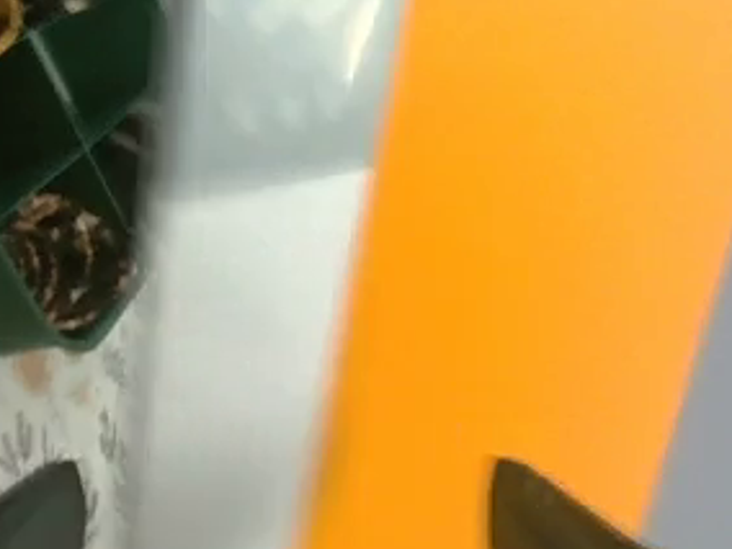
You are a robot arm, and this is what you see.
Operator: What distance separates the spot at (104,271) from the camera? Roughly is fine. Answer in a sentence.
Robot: Along the camera's viewing axis, the spot at (104,271) is 19 inches out.
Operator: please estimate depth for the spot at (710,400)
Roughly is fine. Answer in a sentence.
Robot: The range from the camera to the spot at (710,400) is 25 inches.
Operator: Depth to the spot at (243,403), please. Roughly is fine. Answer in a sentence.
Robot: The image puts the spot at (243,403) at a depth of 6 inches.
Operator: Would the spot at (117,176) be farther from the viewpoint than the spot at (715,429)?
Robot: no
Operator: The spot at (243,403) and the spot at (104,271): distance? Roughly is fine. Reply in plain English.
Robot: Straight-line distance, the spot at (243,403) to the spot at (104,271): 14 inches.
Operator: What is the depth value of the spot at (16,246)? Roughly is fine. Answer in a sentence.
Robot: The z-distance from the camera to the spot at (16,246) is 18 inches.
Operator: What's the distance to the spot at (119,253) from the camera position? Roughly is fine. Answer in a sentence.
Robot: Relative to the camera, the spot at (119,253) sits at a depth of 19 inches.
